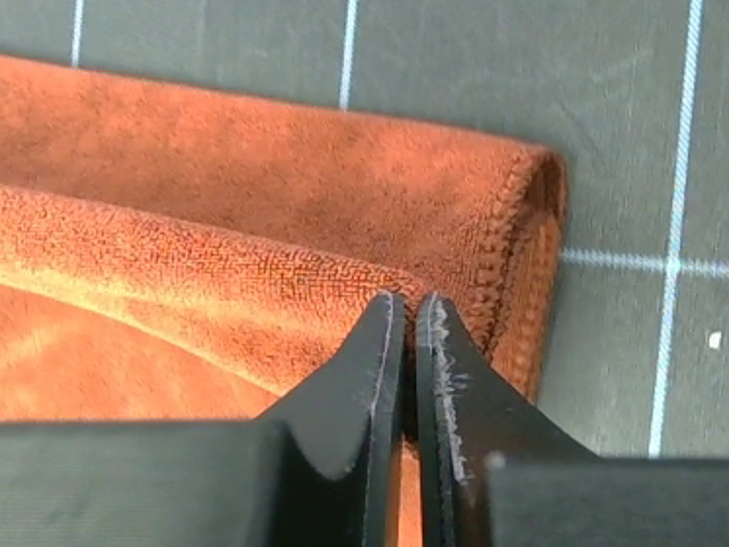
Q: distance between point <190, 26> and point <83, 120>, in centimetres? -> 4.9 cm
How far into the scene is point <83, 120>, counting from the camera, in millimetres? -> 267 mm
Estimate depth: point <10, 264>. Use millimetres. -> 188 mm
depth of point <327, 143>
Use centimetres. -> 23.5 cm
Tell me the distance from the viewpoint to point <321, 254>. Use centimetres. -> 16.3 cm
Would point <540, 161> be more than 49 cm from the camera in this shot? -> No
